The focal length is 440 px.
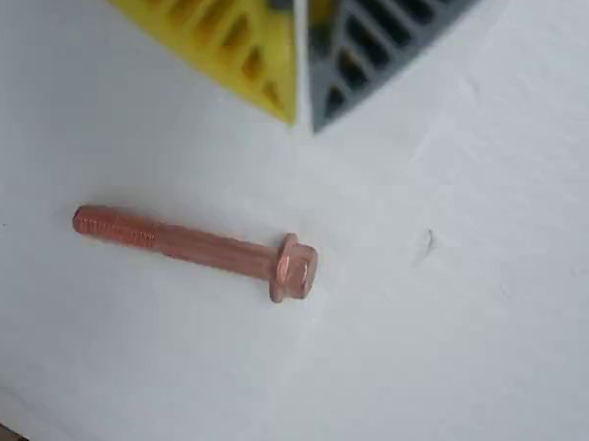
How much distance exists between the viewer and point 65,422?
21.8 cm

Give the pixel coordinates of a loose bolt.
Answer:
[197, 250]

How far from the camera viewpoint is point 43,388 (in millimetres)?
219

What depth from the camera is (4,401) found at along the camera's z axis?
0.218 metres

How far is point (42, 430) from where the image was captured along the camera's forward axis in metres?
0.218
